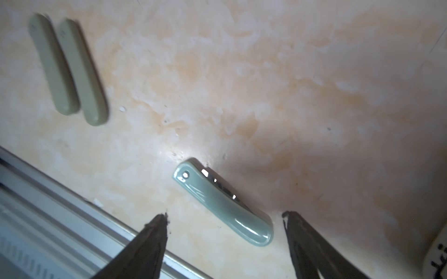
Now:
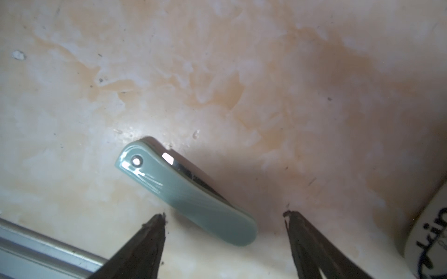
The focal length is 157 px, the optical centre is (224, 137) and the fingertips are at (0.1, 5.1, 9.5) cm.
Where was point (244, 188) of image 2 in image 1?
[262, 199]
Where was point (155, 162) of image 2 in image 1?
[197, 176]
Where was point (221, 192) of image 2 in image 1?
[244, 201]
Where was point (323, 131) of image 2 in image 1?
[326, 154]
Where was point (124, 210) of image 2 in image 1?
[175, 210]
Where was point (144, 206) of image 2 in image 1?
[188, 208]
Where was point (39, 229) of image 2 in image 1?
[123, 219]
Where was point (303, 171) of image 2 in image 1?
[311, 187]
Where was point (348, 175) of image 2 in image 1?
[354, 193]
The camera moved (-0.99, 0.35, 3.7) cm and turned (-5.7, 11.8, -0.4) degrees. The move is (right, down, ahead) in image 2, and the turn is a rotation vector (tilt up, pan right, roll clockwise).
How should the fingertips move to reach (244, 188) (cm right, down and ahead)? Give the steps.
Match in image 1: (262, 199)
Lens distortion: small
With the camera's turn undone = (262, 199) rotated by (5.7, -11.8, 0.4) degrees = (228, 180)
Disparity in x = 228 - 244 = -16 px
Pixels from centre = 228 - 224 = 4 px
Depth = (focal length * move right - pixels from centre * move ahead) / disparity = (157 * (-0.99) - 4 * 3.7) / (-16) = (-155.43 - 14.8) / (-16) = -170.23 / (-16) = 10.6 cm
Right of the camera ~ 1.4 cm
Down from the camera ~ 3.2 cm
Offset = (right, down, depth) - fingertips = (1.4, 3.2, 10.6) - (0.1, 5.1, 9.5) = (1.3, -1.9, 1.1) cm
Would the fingertips close on that exact spot? no
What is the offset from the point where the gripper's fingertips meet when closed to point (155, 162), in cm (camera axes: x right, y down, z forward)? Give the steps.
Match in image 1: (197, 176)
Lens distortion: small
With the camera's turn undone = (197, 176) rotated by (5.7, -11.8, 0.4) degrees = (163, 161)
Disparity in x = 163 - 155 = 8 px, too small to triangulate
Depth by eye ~ 9.5 cm
Right of the camera = (x - centre x) * depth / focal length = (155 - 224) * 9.5 / 157 = -4.2 cm
Down from the camera = (y - centre y) * depth / focal length = (162 - 137) * 9.5 / 157 = 1.5 cm
Offset = (right, down, depth) - fingertips = (-4.2, 1.5, 9.5) - (0.1, 5.1, 9.5) = (-4.3, -3.6, 0.0) cm
Would the fingertips close on that exact spot? no
